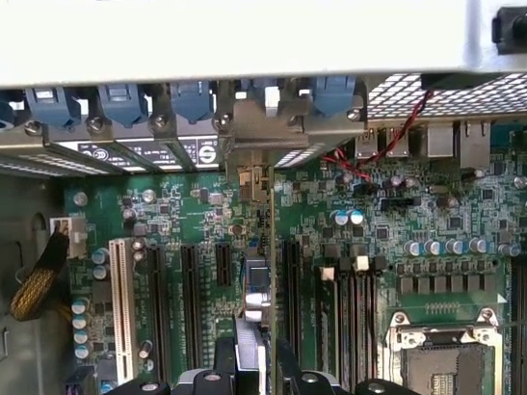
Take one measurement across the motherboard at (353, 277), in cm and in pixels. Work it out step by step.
Real size ≈ 27.5 cm
Edges: (71, 277), (513, 277)
Size in pixels = 513 - 71 = 442 px
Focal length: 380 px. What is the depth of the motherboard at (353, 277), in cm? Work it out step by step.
Depth = focal length × real size / size in pixels = 380 × 27.5 / 442 = 23.6 cm
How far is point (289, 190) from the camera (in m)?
0.231
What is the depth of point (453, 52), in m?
0.079
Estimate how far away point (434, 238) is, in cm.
23.3
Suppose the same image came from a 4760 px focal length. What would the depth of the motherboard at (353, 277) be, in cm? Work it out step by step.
Depth = focal length × real size / size in pixels = 4760 × 27.5 / 442 = 296.2 cm
